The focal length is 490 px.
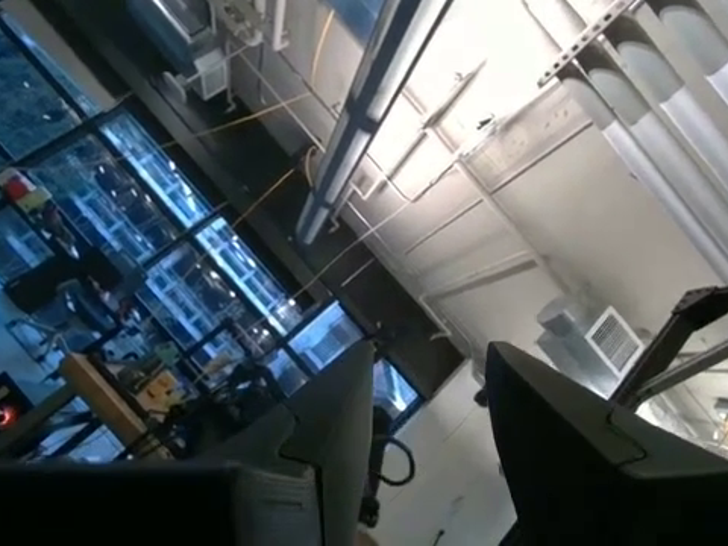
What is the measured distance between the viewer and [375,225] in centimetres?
480.3

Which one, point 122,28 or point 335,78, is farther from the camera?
point 122,28

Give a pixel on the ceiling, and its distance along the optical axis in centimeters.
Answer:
[524, 197], 309.7 centimeters

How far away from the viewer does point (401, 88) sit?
2.027 metres

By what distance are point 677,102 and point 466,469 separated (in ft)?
13.728

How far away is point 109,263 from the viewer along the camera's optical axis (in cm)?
415.1

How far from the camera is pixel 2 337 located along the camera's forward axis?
372.8cm

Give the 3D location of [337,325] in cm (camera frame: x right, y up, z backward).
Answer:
(-24.8, -50.5, -476.3)

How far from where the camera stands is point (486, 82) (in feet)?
8.376

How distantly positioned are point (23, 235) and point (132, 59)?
1.849 m

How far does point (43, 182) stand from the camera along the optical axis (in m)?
4.169

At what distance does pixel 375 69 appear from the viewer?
1899mm

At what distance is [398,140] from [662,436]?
364.0 centimetres

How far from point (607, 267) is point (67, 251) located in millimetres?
4019

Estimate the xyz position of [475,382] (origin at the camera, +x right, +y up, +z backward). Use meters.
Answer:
(1.186, -1.166, -5.139)

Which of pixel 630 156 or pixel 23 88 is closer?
pixel 630 156

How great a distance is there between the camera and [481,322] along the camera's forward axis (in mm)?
4637

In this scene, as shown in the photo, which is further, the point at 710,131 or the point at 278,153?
the point at 278,153
